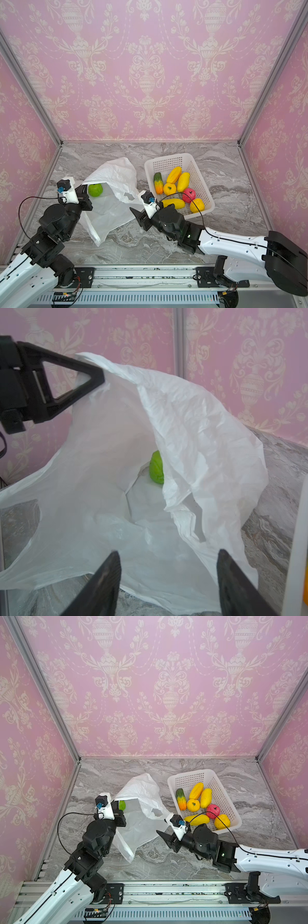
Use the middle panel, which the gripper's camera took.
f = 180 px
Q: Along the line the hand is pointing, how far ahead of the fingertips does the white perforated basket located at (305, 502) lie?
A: roughly 13.2 centimeters
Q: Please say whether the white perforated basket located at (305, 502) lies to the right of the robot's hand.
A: yes
